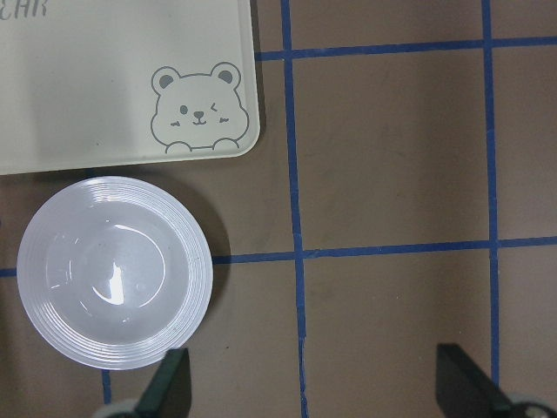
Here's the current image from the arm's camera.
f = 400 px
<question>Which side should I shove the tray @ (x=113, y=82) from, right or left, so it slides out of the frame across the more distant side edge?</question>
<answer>left</answer>
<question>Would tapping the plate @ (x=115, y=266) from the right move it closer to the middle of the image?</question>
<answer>no</answer>
